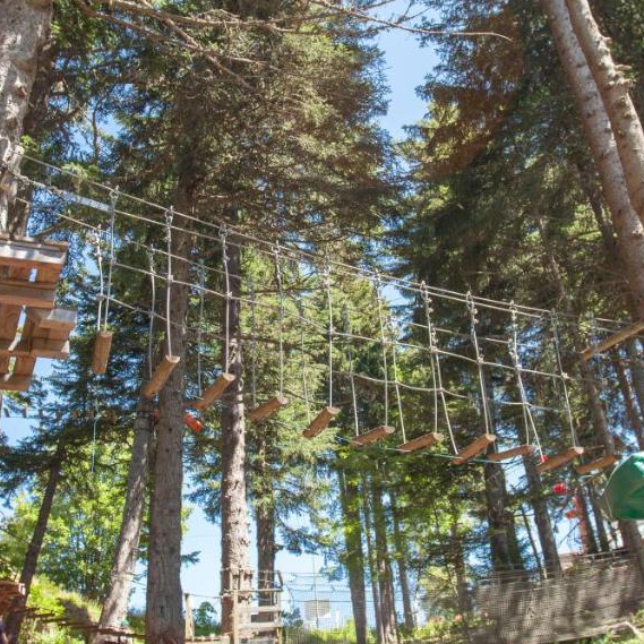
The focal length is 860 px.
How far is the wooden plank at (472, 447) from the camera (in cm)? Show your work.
Edges: (454, 464), (494, 434)
Physical size ≈ 36.1 cm
Size in pixels = √((494 - 454)² + (464 - 434)²) = 50 px
Distance = focal length · physical size / size in pixels = 860 · 36.1 / 50 = 620.9 cm
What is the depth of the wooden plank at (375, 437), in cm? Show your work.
Edges: (353, 445), (393, 427)
Physical size ≈ 31.4 cm
Size in pixels = √((393 - 353)² + (445 - 427)²) = 44 px
Distance = focal length · physical size / size in pixels = 860 · 31.4 / 44 = 613.7 cm
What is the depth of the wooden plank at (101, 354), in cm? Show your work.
Edges: (105, 328), (97, 374)
Physical size ≈ 25.2 cm
Size in pixels = √((105 - 97)² + (374 - 328)²) = 47 px
Distance = focal length · physical size / size in pixels = 860 · 25.2 / 47 = 461.1 cm
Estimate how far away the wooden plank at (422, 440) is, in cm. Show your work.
Edges: (400, 452), (441, 434)
Physical size ≈ 32.7 cm
Size in pixels = √((441 - 400)² + (452 - 434)²) = 45 px
Distance = focal length · physical size / size in pixels = 860 · 32.7 / 45 = 624.9 cm
